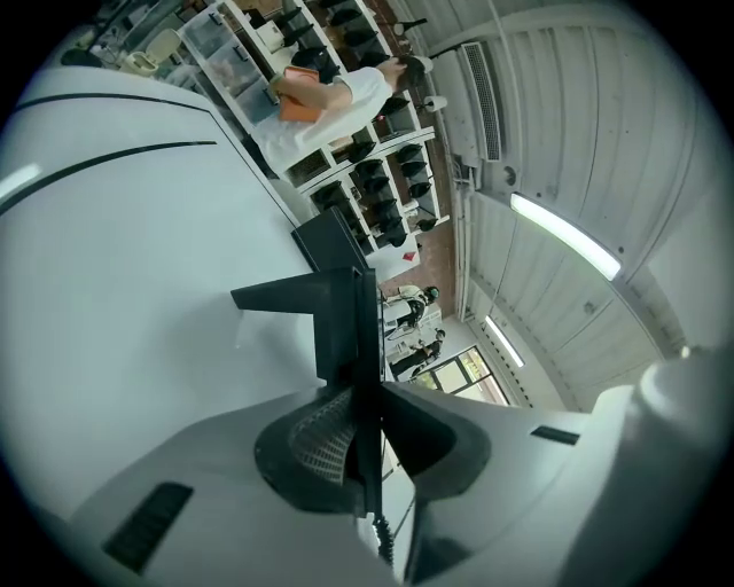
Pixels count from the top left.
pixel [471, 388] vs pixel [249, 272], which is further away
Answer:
pixel [471, 388]
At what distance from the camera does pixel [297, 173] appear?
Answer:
154 cm
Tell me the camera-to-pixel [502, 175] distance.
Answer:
158 cm
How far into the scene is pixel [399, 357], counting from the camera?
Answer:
379 cm
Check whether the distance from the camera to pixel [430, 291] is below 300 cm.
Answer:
yes
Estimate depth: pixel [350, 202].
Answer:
156 cm
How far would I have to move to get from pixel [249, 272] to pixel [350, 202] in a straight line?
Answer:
166 cm
